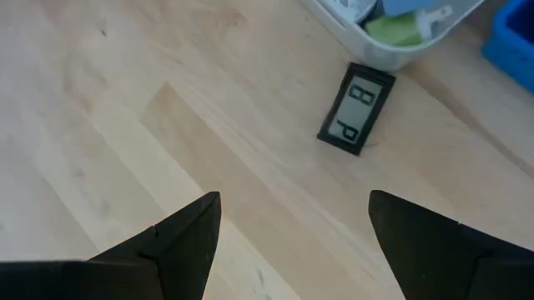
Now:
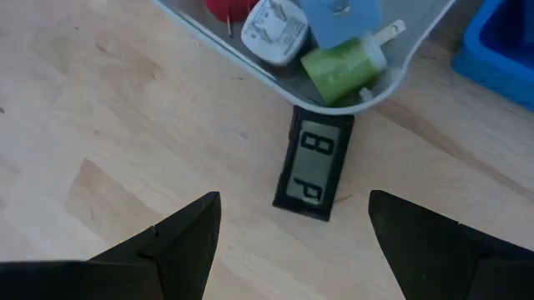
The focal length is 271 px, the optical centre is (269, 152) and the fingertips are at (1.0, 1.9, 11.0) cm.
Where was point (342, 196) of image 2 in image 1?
[371, 143]
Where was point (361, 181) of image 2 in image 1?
[389, 133]
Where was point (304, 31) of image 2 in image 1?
[374, 1]
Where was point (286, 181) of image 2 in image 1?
[331, 120]
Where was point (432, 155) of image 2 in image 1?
[450, 121]
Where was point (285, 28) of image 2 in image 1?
out of view
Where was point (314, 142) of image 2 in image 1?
[359, 94]
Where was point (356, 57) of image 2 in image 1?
[410, 29]
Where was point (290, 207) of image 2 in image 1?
[330, 141]
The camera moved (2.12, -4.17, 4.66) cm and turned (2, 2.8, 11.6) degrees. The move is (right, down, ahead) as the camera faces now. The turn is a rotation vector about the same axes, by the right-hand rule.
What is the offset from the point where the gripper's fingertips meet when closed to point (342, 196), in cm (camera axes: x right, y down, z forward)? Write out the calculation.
In image 1: (371, 143)
Lens distortion: small
Corrected for the turn = (371, 143) rotated by (-2, -2.8, -11.6) degrees = (353, 134)
Shift in y = 134 − 196 = -62 px
Pixels from centre = 134 − 152 = -18 px
Depth = (focal length × move down − pixels from centre × move ahead) ÷ shift = (271 × (-4.17) − (-18) × 4.66) ÷ (-62) = (-1130.07 − (-83.88)) ÷ (-62) = -1046.19 ÷ (-62) = 16.9 cm
Right of the camera = (x − centre x) × depth ÷ focal length = (342 − 269) × 16.9 ÷ 271 = 4.6 cm
Down from the camera = (y − centre y) × depth ÷ focal length = (196 − 152) × 16.9 ÷ 271 = 2.7 cm
Offset = (right, down, depth) − fingertips = (4.6, 2.7, 16.9) − (1.0, 1.9, 11.0) = (3.6, 0.8, 5.9) cm
Between the fingers? no
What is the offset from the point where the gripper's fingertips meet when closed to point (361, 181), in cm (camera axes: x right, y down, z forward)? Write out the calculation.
In image 1: (389, 133)
Lens distortion: small
Corrected for the turn = (389, 133) rotated by (-2, -2.8, -11.6) degrees = (368, 121)
Shift in y = 121 − 181 = -60 px
Pixels from centre = 121 − 152 = -31 px
Depth = (focal length × move down − pixels from centre × move ahead) ÷ shift = (271 × (-4.17) − (-31) × 4.66) ÷ (-60) = (-1130.07 − (-144.46)) ÷ (-60) = -985.61 ÷ (-60) = 16.4 cm
Right of the camera = (x − centre x) × depth ÷ focal length = (361 − 269) × 16.4 ÷ 271 = 5.6 cm
Down from the camera = (y − centre y) × depth ÷ focal length = (181 − 152) × 16.4 ÷ 271 = 1.8 cm
Offset = (right, down, depth) − fingertips = (5.6, 1.8, 16.4) − (1.0, 1.9, 11.0) = (4.6, -0.1, 5.4) cm
Between the fingers? no
